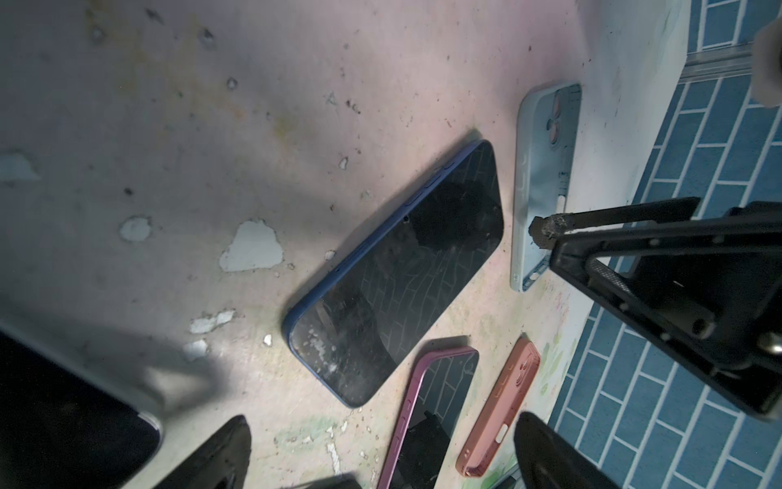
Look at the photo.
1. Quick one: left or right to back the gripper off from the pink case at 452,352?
left
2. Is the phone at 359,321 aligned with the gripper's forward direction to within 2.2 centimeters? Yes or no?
yes
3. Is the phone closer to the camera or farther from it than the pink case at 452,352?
closer
